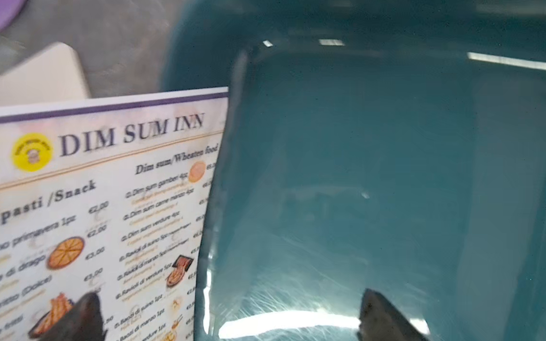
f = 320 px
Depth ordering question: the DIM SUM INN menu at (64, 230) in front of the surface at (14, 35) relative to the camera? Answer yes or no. Yes.
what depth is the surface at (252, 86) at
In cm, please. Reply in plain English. The camera sees the surface at (252, 86) at a depth of 23.1 cm.
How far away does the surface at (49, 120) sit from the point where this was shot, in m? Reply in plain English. The surface at (49, 120) is at a depth of 0.109 m.
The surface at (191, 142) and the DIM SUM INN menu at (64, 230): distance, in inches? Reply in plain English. The surface at (191, 142) and the DIM SUM INN menu at (64, 230) are 2.9 in apart.
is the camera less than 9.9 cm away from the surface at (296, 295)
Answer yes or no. No.
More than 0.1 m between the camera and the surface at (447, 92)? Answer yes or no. Yes.
